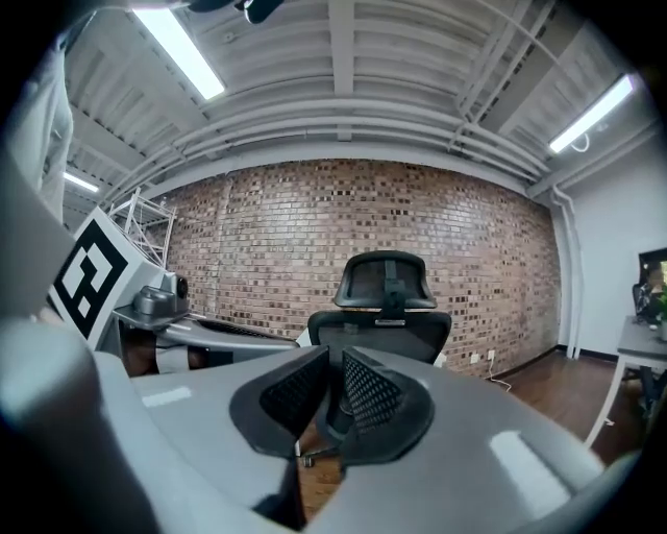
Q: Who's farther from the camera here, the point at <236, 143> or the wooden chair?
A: There isn't a wooden chair in this view.
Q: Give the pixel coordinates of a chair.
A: <385, 301>
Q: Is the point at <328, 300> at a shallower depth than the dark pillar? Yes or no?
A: This image doesn't seem to have a dark pillar in it.
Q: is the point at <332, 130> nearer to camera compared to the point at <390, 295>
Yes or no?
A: no
